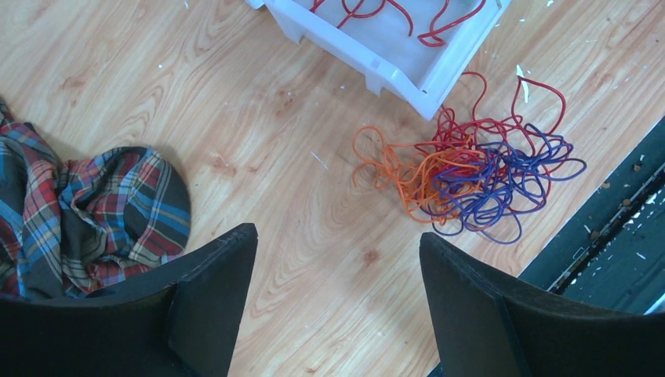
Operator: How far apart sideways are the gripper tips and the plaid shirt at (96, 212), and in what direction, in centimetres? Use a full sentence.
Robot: Relative to the jaws, the side-to-side position of the plaid shirt is 22.9 cm left.
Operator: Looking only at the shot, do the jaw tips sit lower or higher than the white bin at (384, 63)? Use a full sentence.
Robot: In the shot, the jaw tips appear lower than the white bin at (384, 63).
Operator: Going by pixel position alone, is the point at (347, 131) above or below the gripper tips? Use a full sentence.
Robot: In the image, the point at (347, 131) is above the gripper tips.
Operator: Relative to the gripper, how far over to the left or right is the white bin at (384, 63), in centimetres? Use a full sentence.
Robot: The lateral offset of the white bin from the gripper fingertips is 3.0 cm right.
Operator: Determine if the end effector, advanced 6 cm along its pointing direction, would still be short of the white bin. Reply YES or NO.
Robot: YES
